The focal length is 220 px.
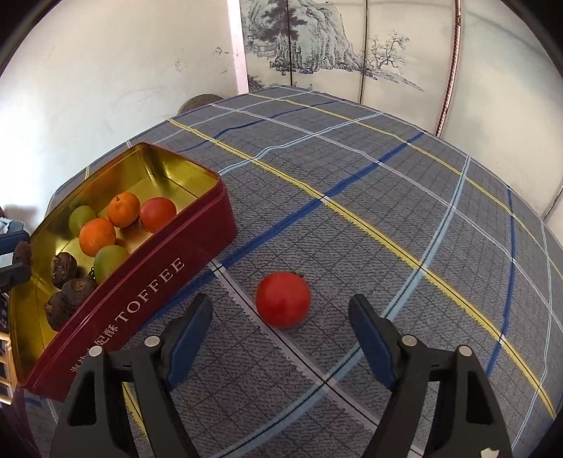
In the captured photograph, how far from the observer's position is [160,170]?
0.737 feet

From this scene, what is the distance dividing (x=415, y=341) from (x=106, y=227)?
23.3 cm

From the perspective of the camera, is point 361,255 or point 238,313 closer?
point 238,313

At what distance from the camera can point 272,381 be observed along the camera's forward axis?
0.334 ft

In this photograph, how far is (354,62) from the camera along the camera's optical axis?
0.73m

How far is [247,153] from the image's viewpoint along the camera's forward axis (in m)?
0.25

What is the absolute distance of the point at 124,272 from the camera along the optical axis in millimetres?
95

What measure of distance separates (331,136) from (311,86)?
1.04 meters

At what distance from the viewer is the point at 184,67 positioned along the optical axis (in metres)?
1.06

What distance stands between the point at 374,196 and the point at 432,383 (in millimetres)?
169

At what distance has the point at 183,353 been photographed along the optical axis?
0.07 metres

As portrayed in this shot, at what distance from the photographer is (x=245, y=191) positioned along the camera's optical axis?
0.672 feet

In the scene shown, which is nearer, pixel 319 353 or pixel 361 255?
pixel 319 353

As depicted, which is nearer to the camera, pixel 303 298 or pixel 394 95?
pixel 303 298

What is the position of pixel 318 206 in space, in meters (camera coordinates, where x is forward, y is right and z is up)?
(0.186, 0.033, 0.029)

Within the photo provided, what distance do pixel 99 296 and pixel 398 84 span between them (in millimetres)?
988

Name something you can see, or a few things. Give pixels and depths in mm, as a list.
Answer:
- red tomato [282, 298]: 109 mm

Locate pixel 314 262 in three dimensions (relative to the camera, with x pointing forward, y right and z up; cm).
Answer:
(15.0, 2.4, -1.6)
